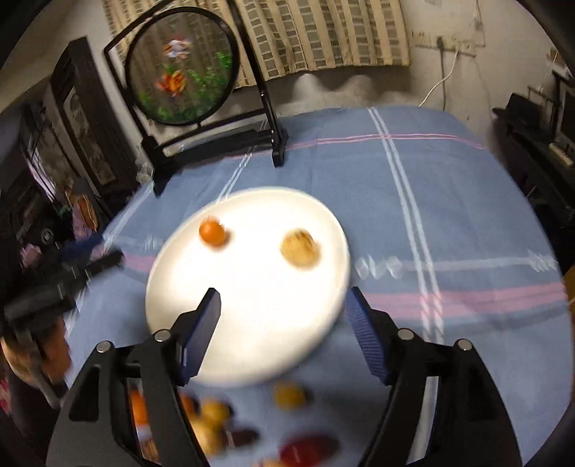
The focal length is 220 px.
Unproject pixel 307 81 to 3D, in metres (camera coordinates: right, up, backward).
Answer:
(0.104, 0.713, -0.848)

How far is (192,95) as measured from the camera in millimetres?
384

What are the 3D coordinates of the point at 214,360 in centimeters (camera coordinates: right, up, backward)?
(-7.1, -12.7, -18.9)

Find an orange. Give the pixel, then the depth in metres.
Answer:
[213, 232], 0.287 metres

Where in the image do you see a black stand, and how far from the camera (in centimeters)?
(183, 72), 33.9 centimeters

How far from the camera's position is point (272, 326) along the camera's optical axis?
205mm

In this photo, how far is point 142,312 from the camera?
262 millimetres

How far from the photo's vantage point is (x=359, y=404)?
0.136m

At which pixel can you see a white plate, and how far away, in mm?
[252,323], 213 mm

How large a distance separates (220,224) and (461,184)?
1.165 feet

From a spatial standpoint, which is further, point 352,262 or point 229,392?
point 352,262

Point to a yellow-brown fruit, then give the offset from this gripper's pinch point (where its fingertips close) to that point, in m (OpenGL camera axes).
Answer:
[299,249], offset (0.014, 0.022, -0.089)

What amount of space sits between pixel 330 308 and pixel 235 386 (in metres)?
0.122

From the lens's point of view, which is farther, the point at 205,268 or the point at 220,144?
the point at 220,144

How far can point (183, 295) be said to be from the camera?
0.852 ft

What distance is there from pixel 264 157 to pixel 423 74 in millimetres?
886

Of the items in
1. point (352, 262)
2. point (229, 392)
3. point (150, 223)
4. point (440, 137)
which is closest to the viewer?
point (229, 392)

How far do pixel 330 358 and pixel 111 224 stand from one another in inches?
23.33

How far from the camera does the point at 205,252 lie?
11.82 inches

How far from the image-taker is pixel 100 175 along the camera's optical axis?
1.302 meters

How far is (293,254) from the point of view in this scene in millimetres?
219
